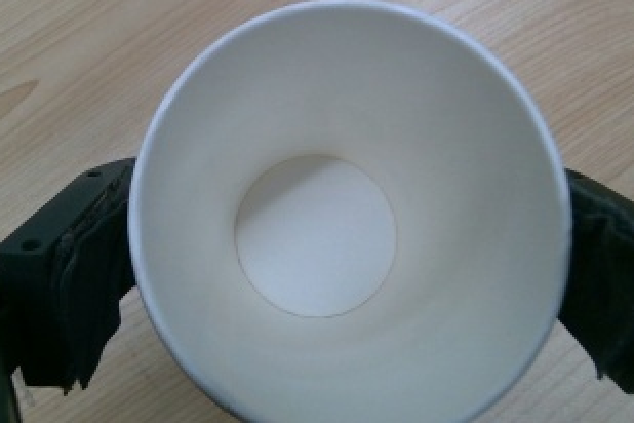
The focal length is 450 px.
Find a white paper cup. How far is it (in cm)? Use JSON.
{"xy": [349, 216], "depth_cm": 14.2}
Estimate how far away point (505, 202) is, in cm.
7.7
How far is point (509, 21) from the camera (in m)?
0.165
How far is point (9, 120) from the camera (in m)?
0.160
